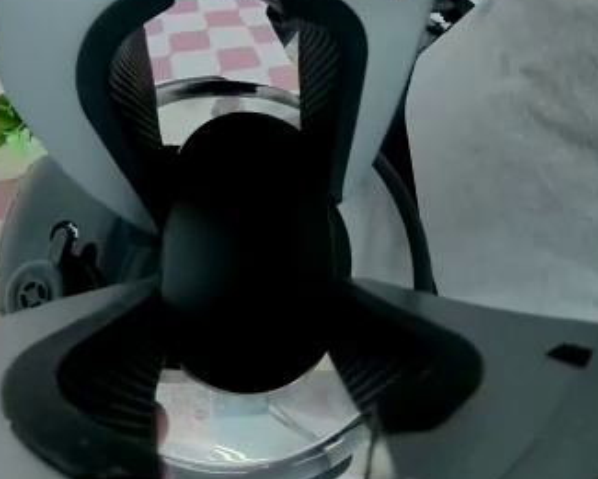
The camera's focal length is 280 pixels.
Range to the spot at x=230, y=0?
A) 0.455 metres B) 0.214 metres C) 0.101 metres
A
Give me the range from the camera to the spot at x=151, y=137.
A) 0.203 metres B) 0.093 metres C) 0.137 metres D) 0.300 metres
B
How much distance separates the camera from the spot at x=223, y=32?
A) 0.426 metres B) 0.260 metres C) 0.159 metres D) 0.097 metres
A
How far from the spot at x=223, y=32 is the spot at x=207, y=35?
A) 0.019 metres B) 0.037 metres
B
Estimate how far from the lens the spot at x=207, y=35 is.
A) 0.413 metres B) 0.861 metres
A
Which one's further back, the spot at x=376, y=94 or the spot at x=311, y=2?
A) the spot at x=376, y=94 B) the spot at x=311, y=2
A
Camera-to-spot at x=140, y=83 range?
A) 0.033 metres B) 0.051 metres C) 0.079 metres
C
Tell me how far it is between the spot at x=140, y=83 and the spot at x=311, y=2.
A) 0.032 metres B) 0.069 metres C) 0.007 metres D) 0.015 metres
B
